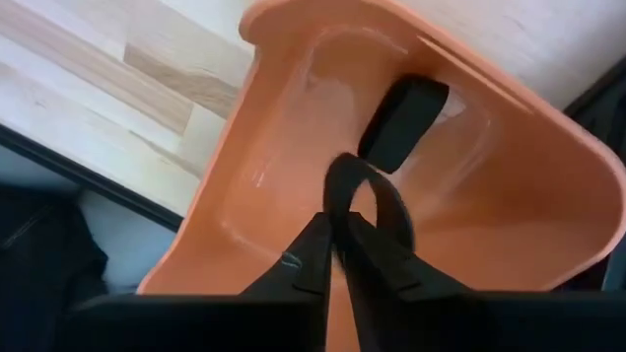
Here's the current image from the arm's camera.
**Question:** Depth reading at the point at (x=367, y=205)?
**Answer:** ~20.7 centimetres

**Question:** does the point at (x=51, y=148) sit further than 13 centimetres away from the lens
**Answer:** yep

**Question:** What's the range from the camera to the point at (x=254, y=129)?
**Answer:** ~18.8 centimetres

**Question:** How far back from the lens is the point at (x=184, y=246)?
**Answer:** ~19.6 centimetres

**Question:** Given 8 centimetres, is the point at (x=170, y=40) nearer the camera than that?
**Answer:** nope

